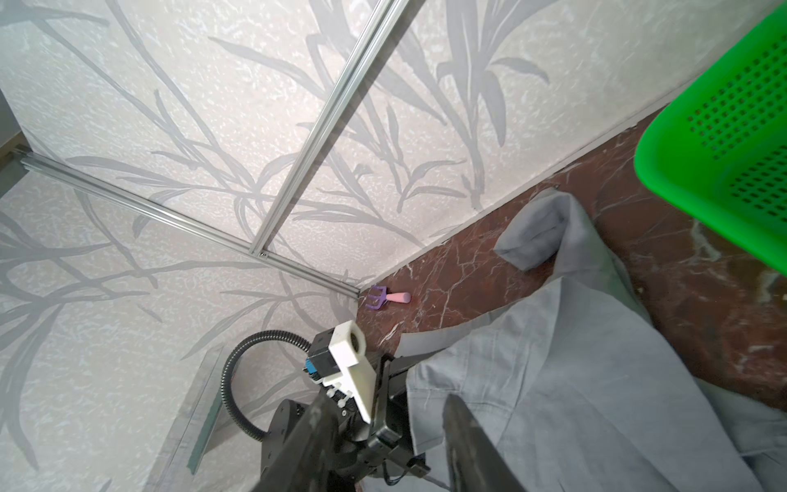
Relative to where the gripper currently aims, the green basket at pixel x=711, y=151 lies three hundred sixty-five millimetres right and forty millimetres up.
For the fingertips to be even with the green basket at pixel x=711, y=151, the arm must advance two hundred fifty-one millimetres.
